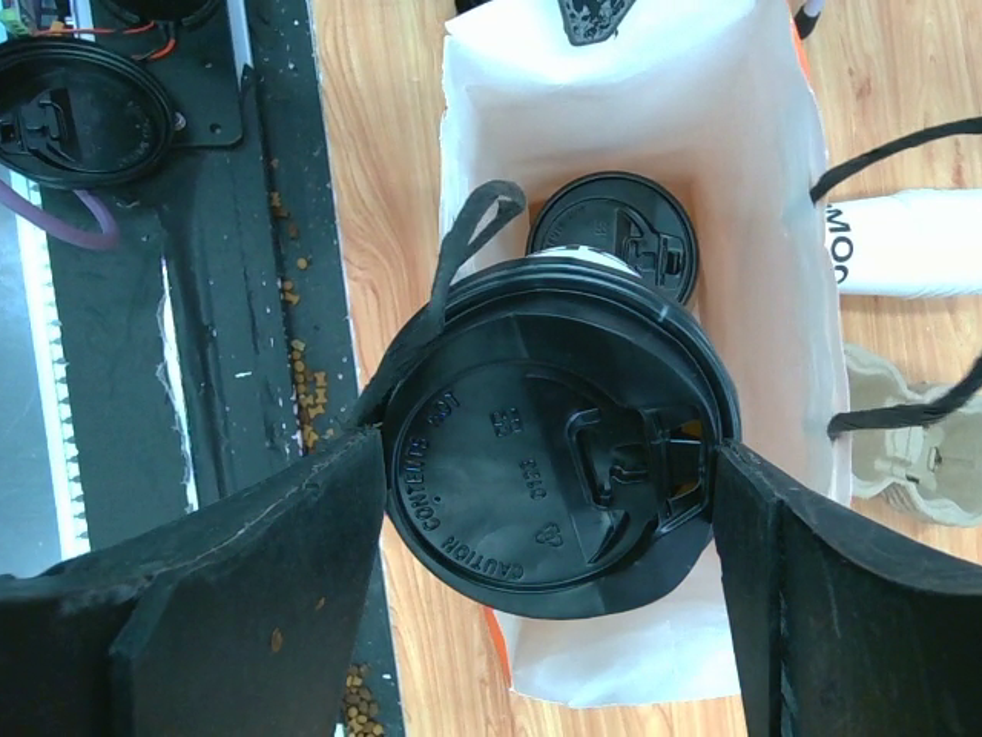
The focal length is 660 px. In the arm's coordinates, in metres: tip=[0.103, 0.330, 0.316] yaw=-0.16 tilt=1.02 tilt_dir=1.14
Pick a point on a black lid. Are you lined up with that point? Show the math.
Black lid: pixel (563, 407)
Where the gripper would land if lowered vertically: (547, 444)
Error right in the image ≈ 0.000 m
Error up in the image ≈ 0.008 m
Image right, in the arm's axes = (cos(yaw), sin(yaw)) = (cos(-0.16), sin(-0.16)) = (0.987, -0.159)
Image up, in the arm's axes = (-sin(yaw), cos(yaw)) = (0.159, 0.987)
Move = error right × image right + error up × image up = 0.000 × (0.987, -0.159) + 0.008 × (0.159, 0.987) = (0.001, 0.008) m
Target = tip + move = (0.103, 0.330) + (0.001, 0.008) = (0.104, 0.338) m
Distance to move = √(0.001² + 0.008²) = 0.008 m
Lined up (within 0.02 m)? 0.008 < 0.02, so yes
